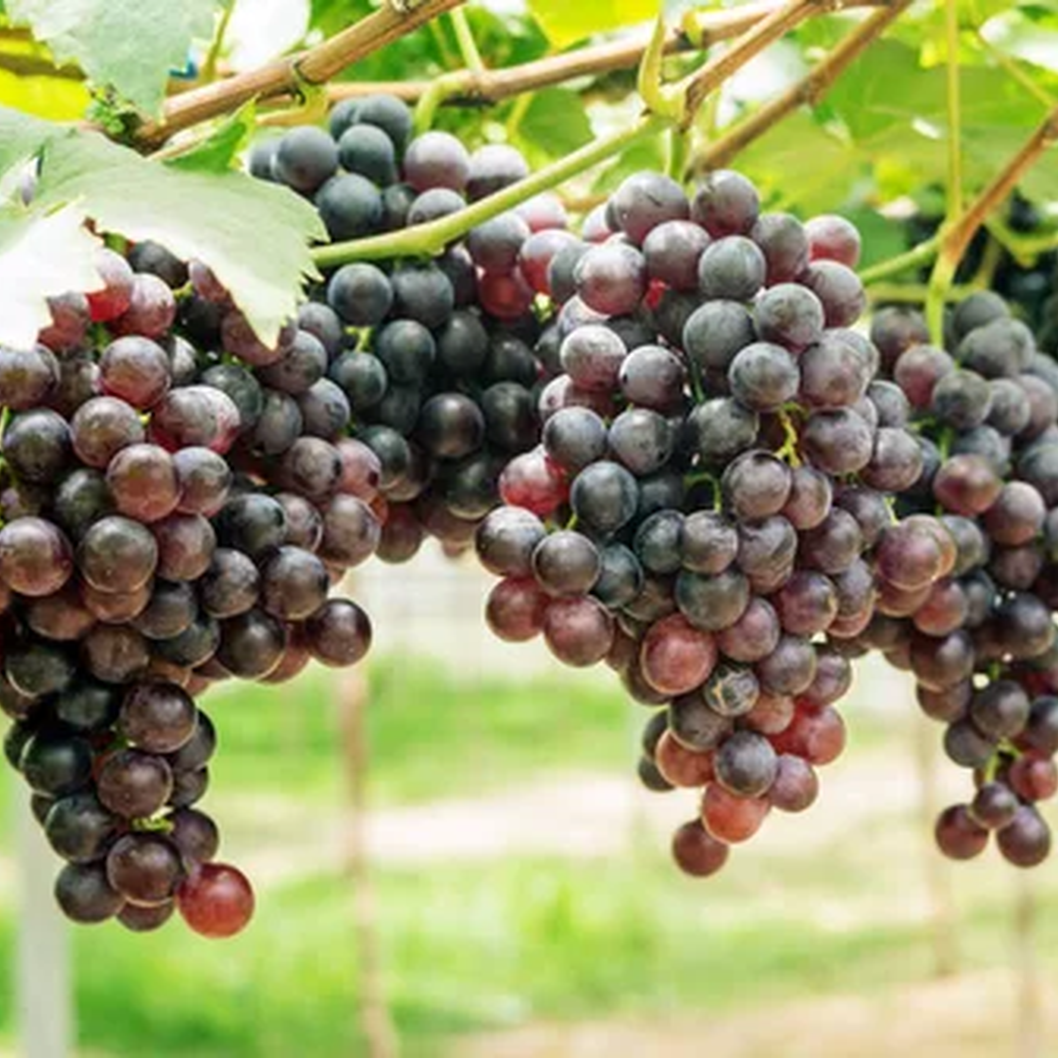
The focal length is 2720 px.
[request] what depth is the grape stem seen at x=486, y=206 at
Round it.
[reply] Around 79 cm.
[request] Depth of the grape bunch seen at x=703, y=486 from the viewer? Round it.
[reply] About 77 cm from the camera.
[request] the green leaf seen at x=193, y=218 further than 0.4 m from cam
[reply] yes
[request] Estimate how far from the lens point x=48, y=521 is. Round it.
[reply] 70 cm, roughly.
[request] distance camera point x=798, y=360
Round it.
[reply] It's 75 cm away.
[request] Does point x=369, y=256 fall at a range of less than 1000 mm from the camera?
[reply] yes
